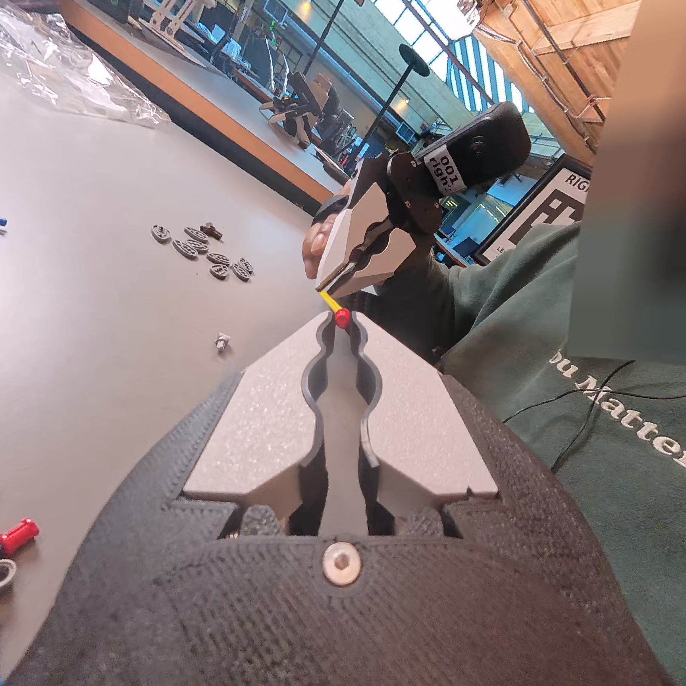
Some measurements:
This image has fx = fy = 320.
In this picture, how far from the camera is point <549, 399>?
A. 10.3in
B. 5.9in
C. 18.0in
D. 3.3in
A
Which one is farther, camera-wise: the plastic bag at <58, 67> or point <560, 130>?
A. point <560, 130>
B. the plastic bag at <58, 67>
A
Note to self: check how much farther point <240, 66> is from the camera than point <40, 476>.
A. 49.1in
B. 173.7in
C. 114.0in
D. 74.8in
B
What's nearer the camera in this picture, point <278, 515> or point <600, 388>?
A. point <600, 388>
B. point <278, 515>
B
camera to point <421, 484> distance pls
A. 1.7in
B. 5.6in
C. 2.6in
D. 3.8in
C
